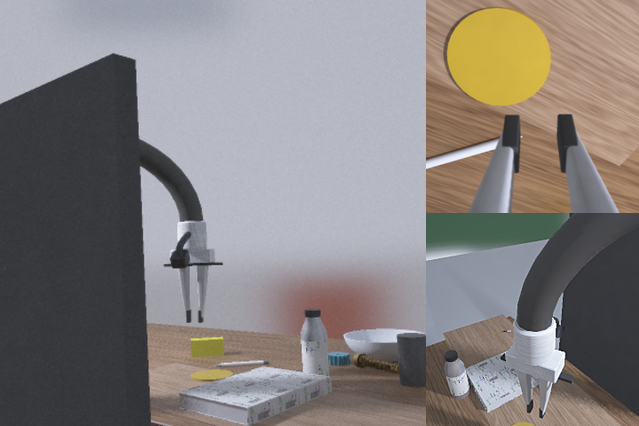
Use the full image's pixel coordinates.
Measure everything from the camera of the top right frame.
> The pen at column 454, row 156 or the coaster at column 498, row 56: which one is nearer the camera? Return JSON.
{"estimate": "coaster"}
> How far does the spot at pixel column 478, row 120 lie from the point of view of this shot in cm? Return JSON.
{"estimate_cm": 28.3}
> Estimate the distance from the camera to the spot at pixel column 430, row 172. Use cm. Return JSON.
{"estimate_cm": 31.7}
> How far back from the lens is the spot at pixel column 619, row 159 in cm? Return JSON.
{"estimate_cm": 31.2}
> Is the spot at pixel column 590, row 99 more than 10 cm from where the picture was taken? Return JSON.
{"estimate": true}
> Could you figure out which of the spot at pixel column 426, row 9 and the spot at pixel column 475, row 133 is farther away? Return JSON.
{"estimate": "spot at pixel column 475, row 133"}
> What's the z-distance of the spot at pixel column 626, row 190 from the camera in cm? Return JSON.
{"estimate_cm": 33.7}
